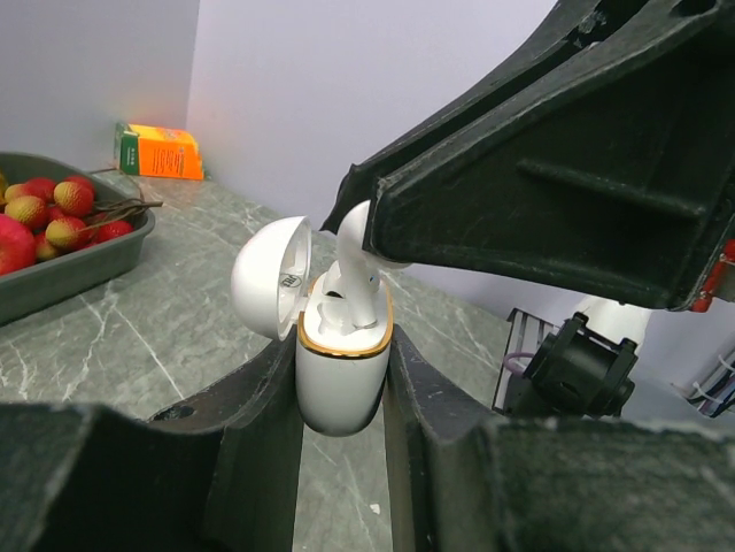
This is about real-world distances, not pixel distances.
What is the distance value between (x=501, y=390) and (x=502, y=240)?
0.501 metres

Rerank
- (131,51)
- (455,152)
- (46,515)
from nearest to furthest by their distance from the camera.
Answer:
1. (46,515)
2. (455,152)
3. (131,51)

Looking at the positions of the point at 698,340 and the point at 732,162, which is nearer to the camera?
the point at 732,162

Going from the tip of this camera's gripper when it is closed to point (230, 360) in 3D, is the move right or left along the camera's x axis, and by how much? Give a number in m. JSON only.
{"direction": "left", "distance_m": 0.135}

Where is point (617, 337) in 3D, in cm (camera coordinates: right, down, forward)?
(23.0, 5.4, 40.9)

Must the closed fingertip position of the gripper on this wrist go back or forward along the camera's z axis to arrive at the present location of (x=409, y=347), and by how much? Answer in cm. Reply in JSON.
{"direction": "back", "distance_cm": 3.0}

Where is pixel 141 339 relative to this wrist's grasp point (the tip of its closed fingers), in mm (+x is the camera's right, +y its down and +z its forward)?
(-222, 44, 306)

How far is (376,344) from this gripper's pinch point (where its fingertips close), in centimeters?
4.8

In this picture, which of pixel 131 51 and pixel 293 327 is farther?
pixel 131 51

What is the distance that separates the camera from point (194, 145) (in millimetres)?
799

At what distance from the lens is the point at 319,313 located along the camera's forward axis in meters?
0.108

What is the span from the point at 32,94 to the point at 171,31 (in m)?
0.250

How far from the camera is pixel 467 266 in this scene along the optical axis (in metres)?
0.098

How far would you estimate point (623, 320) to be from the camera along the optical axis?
0.410m

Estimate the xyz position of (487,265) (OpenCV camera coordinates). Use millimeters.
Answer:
(27, -3, 99)

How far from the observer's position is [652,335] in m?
0.690

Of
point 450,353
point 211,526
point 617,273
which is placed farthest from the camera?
point 450,353

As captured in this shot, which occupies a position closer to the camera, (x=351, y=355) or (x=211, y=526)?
(x=211, y=526)

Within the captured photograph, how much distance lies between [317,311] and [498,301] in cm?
70.4

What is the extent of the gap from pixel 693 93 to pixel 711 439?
0.098 m

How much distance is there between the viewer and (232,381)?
0.307 ft

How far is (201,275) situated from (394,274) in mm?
308

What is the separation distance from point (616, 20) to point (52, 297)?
20.22 inches

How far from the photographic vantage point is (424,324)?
639 millimetres

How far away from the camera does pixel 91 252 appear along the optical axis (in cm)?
45.2

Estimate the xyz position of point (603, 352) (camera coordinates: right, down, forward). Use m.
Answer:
(0.218, 0.068, 0.410)

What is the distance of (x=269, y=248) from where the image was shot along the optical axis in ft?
0.359
